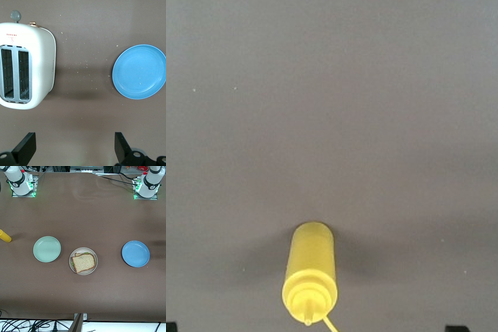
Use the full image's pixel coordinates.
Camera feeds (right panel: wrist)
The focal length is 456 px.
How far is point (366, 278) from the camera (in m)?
0.538
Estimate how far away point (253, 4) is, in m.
0.464
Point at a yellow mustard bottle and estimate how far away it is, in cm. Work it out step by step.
Pixel: (309, 282)
Edges: (285, 306), (337, 292)
Apparent size = sqrt((337 - 285)**2 + (306 - 292)**2) = 54 px
Real size ~ 4.6 cm
Distance from the camera = focal length * real size / apparent size = 456 * 4.6 / 54 = 38.8 cm
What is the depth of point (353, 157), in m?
0.504
